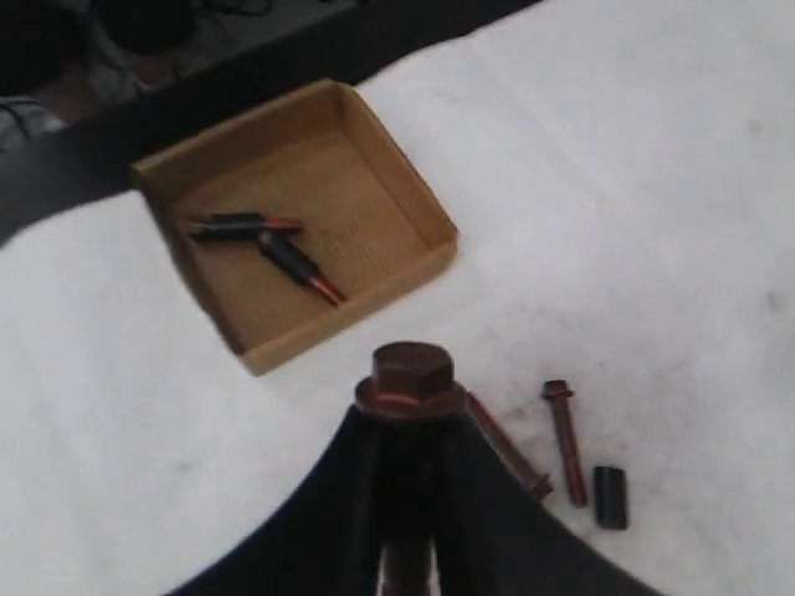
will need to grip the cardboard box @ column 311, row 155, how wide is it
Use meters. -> 0.173 metres
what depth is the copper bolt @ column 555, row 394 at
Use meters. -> 0.391 metres
